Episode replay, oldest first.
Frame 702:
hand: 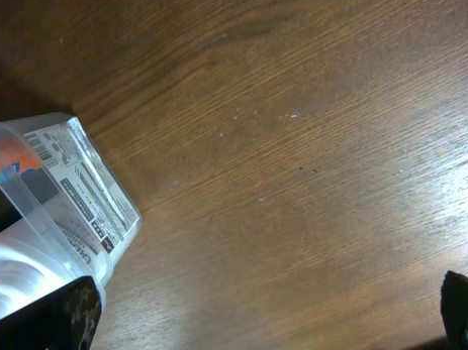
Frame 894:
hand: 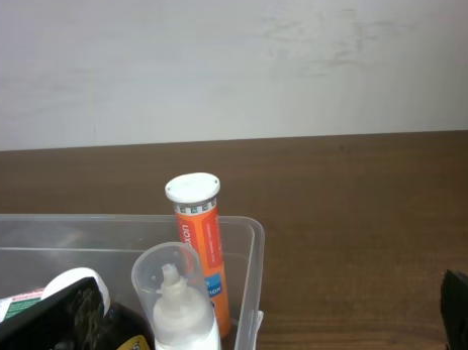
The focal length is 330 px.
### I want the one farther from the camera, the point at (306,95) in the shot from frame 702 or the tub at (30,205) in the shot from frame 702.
the point at (306,95) in the shot from frame 702

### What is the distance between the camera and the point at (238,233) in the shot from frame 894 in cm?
24.0 cm

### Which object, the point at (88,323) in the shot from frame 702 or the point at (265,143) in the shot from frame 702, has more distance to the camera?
the point at (265,143) in the shot from frame 702

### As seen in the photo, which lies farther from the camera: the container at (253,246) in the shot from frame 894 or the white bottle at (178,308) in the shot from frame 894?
the container

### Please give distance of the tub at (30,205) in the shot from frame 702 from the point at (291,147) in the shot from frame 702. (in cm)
16.9 cm

